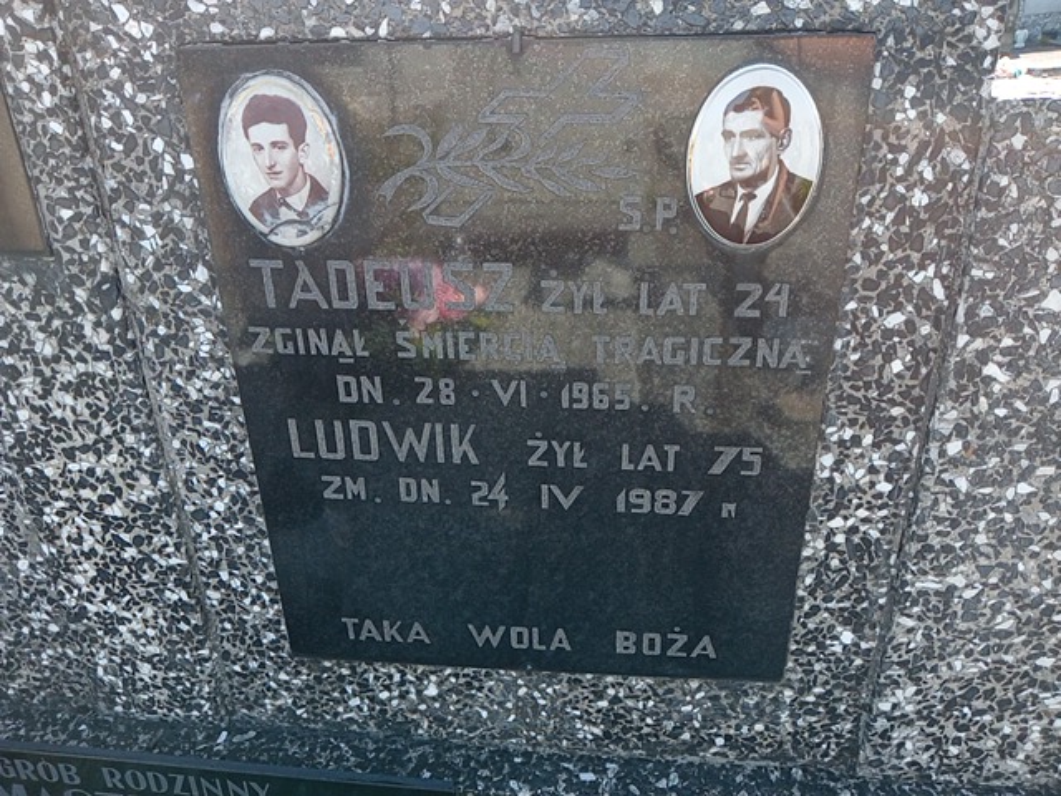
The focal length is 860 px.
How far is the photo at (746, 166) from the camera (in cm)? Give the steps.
Edges: (756, 64), (756, 246)
Physical size ≈ 12.1 cm
Apparent size = 246 - 64 = 182 px
Depth = focal length * physical size / apparent size = 860 * 12.1 / 182 = 57.2 cm
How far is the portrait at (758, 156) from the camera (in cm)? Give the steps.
Edges: (754, 87), (753, 245)
Physical size ≈ 10.5 cm
Apparent size = sqrt((754 - 753)^2 + (245 - 87)^2) = 158 px
Depth = focal length * physical size / apparent size = 860 * 10.5 / 158 = 57.2 cm
